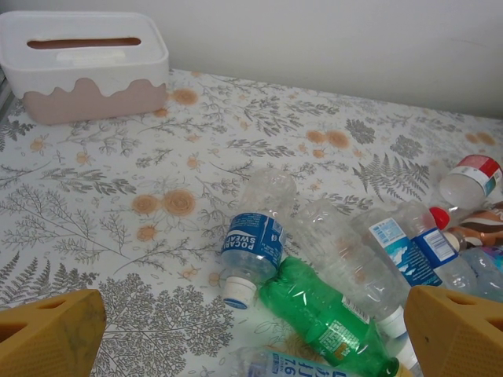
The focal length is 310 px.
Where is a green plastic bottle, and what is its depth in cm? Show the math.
Position in the image: (339, 331)
Opposite edges: (318, 352), (356, 307)
Span in the image = sqrt((356 - 318)^2 + (352 - 307)^2) = 59 px
Physical span: about 5.5 cm
Depth = focal length * physical span / span in the image = 310 * 5.5 / 59 = 28.9 cm
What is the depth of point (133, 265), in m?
0.331
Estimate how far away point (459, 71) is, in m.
0.647
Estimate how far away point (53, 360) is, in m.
0.072
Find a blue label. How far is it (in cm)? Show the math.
Position in the image: (255, 233)
Opposite edges: (228, 229), (282, 245)
Span in the image = sqrt((282 - 228)^2 + (245 - 229)^2) = 56 px
Physical span: about 5.9 cm
Depth = focal length * physical span / span in the image = 310 * 5.9 / 56 = 32.7 cm
